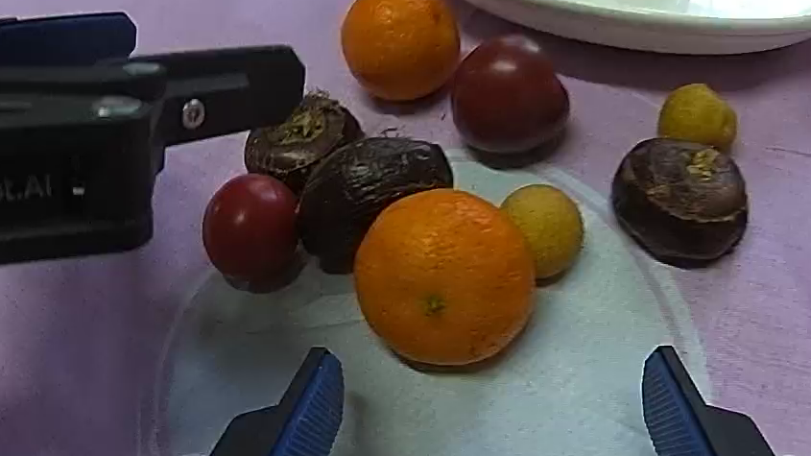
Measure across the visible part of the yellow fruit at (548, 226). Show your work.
True size ≈ 2.5 cm
Edges: (528, 186), (569, 267)
Apparent size = √((569 − 528)² + (267 − 186)²) = 91 px
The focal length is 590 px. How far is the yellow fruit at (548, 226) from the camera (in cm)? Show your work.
Depth = focal length × true size ÷ apparent size = 590 × 2.5 ÷ 91 = 16.2 cm
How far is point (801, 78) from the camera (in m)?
0.225
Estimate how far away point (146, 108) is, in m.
0.069
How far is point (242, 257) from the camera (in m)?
0.157
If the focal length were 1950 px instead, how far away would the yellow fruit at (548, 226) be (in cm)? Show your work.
Depth = focal length × true size ÷ apparent size = 1950 × 2.5 ÷ 91 = 53.6 cm
